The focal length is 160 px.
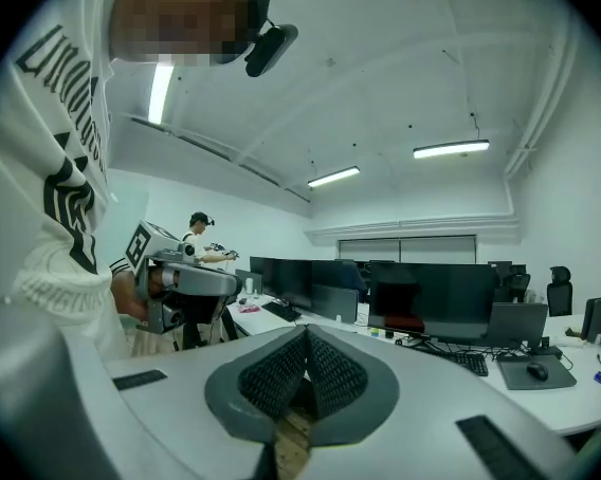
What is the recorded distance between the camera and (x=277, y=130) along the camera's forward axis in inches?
100.44

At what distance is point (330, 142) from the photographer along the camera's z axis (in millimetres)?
2911

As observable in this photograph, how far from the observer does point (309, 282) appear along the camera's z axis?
119.6cm

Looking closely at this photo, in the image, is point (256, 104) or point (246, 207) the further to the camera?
point (246, 207)

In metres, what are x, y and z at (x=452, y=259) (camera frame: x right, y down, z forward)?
(3.478, 0.415, 2.808)

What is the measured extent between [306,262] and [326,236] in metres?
3.688

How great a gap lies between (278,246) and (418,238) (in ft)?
11.776

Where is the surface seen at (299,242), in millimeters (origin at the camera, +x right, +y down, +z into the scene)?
(-16, 80, 4840)

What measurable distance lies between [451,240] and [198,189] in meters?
5.689

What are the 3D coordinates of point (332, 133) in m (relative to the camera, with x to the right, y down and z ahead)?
(0.589, -2.001, 2.681)

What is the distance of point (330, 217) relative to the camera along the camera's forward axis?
15.851ft

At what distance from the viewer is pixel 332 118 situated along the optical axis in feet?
7.676

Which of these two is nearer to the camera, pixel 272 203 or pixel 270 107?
pixel 270 107

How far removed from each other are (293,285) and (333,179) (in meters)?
2.551

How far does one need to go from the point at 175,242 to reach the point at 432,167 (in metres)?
4.583

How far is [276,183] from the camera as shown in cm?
451.8

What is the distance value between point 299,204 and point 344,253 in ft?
6.813

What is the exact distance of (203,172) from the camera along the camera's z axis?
307.5 cm

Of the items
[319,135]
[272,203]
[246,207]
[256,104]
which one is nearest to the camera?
[256,104]

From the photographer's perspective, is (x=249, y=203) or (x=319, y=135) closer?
(x=319, y=135)

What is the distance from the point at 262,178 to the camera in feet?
13.833

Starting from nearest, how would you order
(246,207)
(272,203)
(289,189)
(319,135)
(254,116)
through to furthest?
(254,116)
(319,135)
(246,207)
(272,203)
(289,189)

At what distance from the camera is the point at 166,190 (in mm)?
2509
